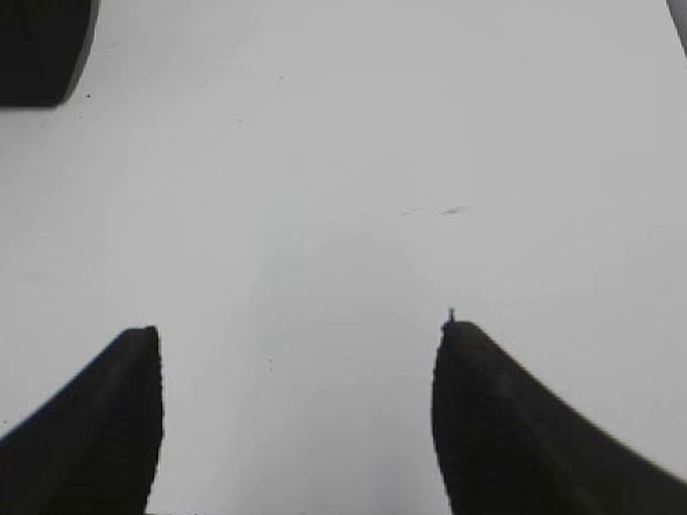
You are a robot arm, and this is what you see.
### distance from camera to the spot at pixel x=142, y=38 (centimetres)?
Around 44.8 cm.

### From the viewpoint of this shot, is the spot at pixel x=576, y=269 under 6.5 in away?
No.

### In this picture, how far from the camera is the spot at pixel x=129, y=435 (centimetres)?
Around 9.8 cm.

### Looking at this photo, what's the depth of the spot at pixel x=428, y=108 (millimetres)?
Around 431 mm.

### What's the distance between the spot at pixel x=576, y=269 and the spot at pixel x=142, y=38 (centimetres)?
Around 31.1 cm.

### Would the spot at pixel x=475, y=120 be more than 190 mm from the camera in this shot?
Yes.

